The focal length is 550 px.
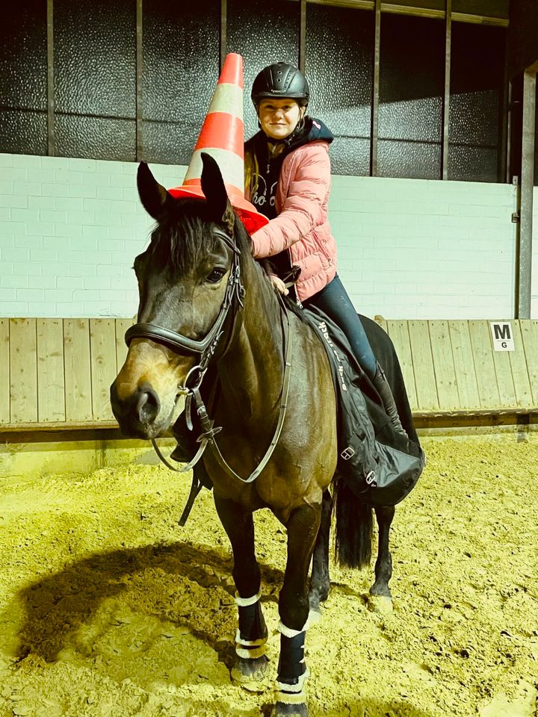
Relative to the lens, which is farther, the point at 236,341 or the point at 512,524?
the point at 512,524

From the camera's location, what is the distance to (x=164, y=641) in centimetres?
225

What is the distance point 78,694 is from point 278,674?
0.71m

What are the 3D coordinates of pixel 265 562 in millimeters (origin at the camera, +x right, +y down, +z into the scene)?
(-18, 1097, 2980)

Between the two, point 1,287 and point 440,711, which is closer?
point 440,711

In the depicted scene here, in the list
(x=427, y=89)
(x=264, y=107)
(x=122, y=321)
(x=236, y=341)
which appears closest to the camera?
(x=236, y=341)

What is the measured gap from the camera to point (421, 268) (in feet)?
19.1

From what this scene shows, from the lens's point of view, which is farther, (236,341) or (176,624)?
(176,624)

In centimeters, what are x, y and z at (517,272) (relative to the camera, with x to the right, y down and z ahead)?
(272, -94, 605)

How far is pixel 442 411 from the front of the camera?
5266mm

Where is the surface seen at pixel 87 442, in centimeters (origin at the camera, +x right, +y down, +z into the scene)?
(-150, 70, 457)

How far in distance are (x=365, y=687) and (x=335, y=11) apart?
240 inches

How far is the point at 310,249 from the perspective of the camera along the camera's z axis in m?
2.11

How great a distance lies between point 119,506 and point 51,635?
1.51 metres

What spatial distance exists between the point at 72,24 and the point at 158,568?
4954mm

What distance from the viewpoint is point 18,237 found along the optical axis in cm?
490

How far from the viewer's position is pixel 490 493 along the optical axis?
163 inches

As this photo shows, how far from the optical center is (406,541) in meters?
3.30

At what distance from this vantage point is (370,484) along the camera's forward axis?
2113mm

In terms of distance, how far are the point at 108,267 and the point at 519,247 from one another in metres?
4.31

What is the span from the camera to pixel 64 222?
16.4 ft

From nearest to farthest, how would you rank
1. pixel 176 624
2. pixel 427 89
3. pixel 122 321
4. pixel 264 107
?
pixel 264 107 < pixel 176 624 < pixel 122 321 < pixel 427 89

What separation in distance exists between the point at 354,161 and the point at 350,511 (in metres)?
4.31
